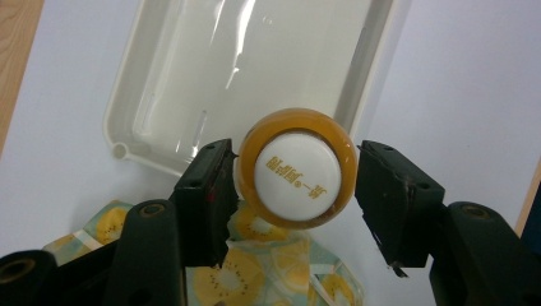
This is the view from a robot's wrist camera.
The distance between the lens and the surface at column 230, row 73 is 26.4 cm.
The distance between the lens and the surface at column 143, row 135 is 27.0 cm.
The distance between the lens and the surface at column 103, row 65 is 28.0 cm.
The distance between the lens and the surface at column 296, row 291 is 17.8 cm.
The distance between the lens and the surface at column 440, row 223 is 7.1 cm.
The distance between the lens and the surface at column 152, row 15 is 24.9 cm.
